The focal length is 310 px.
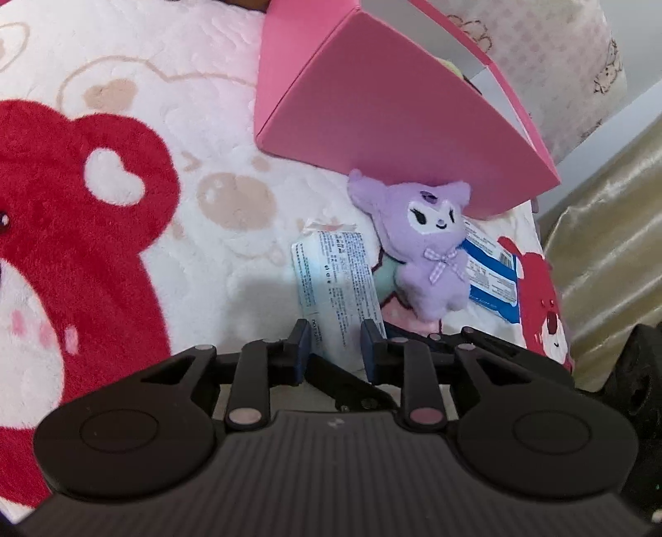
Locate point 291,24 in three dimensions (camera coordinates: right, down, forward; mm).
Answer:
(-28, -152, 159)

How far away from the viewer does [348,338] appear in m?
0.156

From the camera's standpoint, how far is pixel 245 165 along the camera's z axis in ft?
0.580

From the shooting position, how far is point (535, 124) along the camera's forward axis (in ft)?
1.405

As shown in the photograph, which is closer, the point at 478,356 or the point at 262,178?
the point at 478,356

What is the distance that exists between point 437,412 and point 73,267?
149mm

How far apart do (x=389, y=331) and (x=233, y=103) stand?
7.21 inches

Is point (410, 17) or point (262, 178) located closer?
point (262, 178)

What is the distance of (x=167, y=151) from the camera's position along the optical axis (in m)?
0.148

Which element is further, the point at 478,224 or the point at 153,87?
the point at 478,224

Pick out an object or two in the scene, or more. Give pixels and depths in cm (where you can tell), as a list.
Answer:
- bear-print blanket (123, 207): 12.6 cm
- gold curtain (608, 248)
- white tissue pack (337, 285): 16.6 cm
- purple plush toy (430, 256): 20.0 cm
- pink box (393, 124): 17.1 cm

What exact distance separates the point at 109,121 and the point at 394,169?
0.636 feet

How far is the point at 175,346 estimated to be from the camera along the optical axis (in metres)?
0.121

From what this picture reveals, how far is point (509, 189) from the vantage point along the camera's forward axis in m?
0.259

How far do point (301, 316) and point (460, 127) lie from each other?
0.494 feet

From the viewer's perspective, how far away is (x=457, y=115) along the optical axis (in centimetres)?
16.3

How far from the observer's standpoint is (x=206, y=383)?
79 mm

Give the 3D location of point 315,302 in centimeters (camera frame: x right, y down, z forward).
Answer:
(-1.0, 2.4, 16.2)
